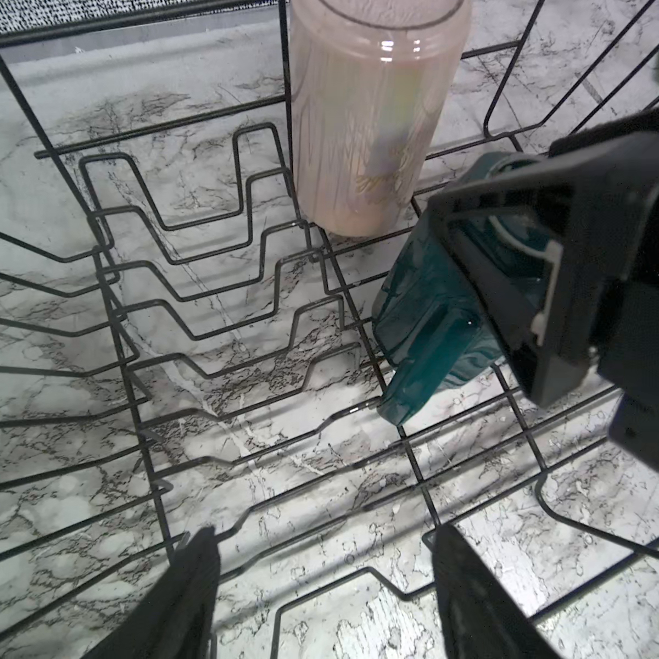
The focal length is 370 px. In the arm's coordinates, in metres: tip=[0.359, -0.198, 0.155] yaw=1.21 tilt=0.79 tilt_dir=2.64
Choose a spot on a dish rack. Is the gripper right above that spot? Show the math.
Dish rack: pixel (320, 252)
Spot straight below the gripper: (289, 497)
Gap right in the picture ~ 0.020 m
Gap up in the picture ~ 0.156 m
Picture right, in the arm's axes = (cos(yaw), sin(yaw)) = (cos(1.21), sin(1.21)) = (0.353, 0.936)
Picture up, in the arm's axes = (-sin(yaw), cos(yaw)) = (-0.936, 0.353)
Move = gap right * picture right + gap up * picture up = 0.020 * (0.353, 0.936) + 0.156 * (-0.936, 0.353) = (-0.139, 0.074) m
Goal = tip + move = (0.359, -0.198) + (-0.139, 0.074) = (0.220, -0.124) m
Distance to move = sqrt((-0.139)**2 + 0.074**2) = 0.157 m
Lined up (within 0.02 m)? 0.157 >= 0.02, so no
